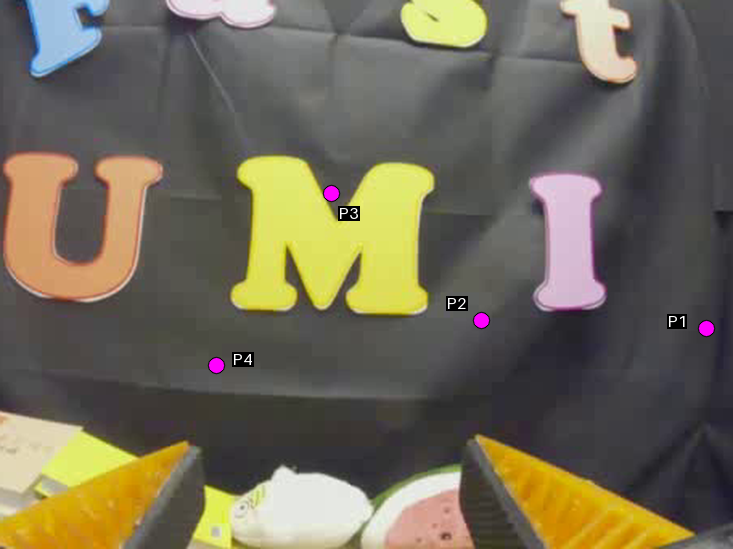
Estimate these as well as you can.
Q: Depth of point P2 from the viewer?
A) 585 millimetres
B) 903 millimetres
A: B
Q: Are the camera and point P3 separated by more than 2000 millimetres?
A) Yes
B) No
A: B
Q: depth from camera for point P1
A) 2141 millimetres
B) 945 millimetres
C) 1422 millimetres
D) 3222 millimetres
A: B
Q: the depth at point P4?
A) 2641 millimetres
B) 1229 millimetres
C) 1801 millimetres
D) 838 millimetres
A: D
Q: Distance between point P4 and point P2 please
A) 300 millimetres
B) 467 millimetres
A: B
